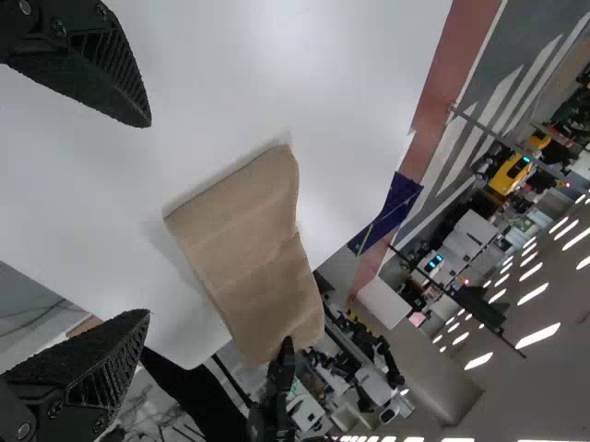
The distance from the camera to the point at (497, 332) is 16 feet.
The distance from the camera to the point at (367, 361) is 10 feet.
The distance from the camera to the point at (380, 412) is 10 feet.
The distance from the camera to the point at (556, 77) is 19 feet.
The distance from the camera to the point at (502, 390) is 17 feet.
As the crow flies, the point at (380, 412) to the point at (250, 141) is 10 feet.
